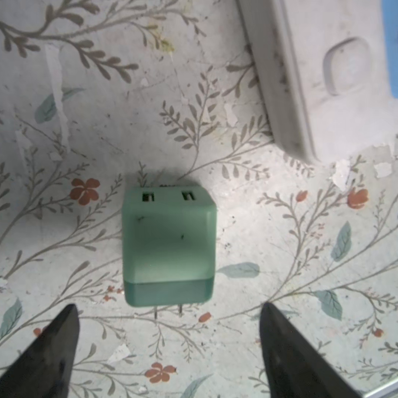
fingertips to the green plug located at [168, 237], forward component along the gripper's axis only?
19 millimetres
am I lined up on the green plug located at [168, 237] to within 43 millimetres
yep
